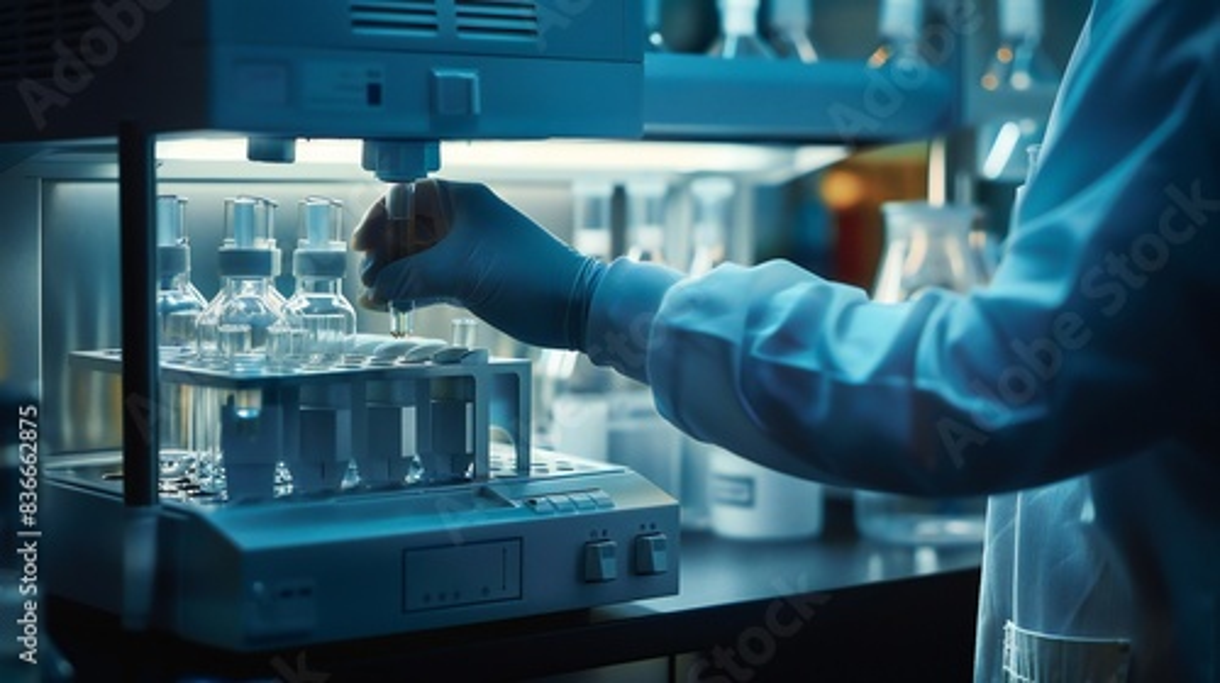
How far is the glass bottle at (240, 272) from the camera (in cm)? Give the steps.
Edge pixels: (267, 199), (227, 367)
Real size ~ 16.4 cm
Size in the image = sqrt((267 - 227)**2 + (367 - 199)**2) = 173 px
Focal length ~ 1810 px
Depth = focal length * real size / size in the image = 1810 * 16.4 / 173 = 171.6 cm
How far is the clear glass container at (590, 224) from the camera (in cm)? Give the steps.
Edge pixels: (592, 179), (592, 256)
Real size ~ 9.9 cm
Size in the image = 256 - 179 = 77 px
Depth = focal length * real size / size in the image = 1810 * 9.9 / 77 = 232.7 cm
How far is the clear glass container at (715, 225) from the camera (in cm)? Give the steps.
Edge pixels: (710, 175), (709, 270)
Real size ~ 12.6 cm
Size in the image = sqrt((710 - 709)**2 + (270 - 175)**2) = 95 px
Depth = focal length * real size / size in the image = 1810 * 12.6 / 95 = 240.1 cm
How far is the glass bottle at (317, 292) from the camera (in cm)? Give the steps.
Edge pixels: (313, 197), (312, 368)
Real size ~ 16.6 cm
Size in the image = sqrt((313 - 312)**2 + (368 - 197)**2) = 171 px
Depth = focal length * real size / size in the image = 1810 * 16.6 / 171 = 175.7 cm
